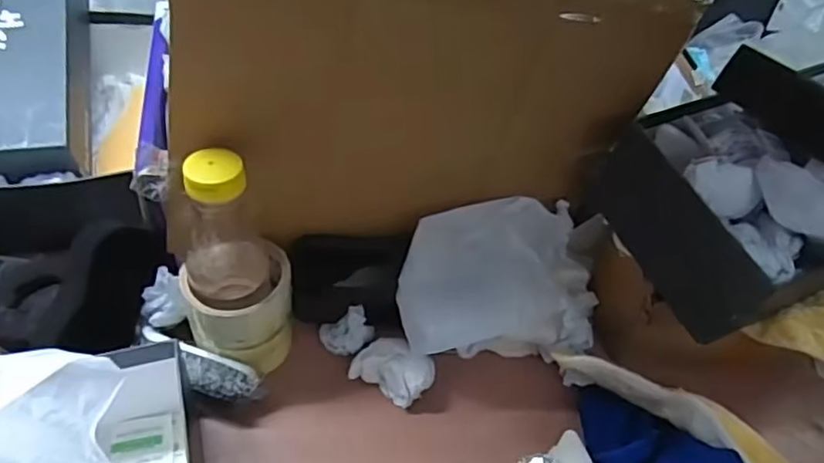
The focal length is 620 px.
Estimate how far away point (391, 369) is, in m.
0.511
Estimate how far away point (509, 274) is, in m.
0.514
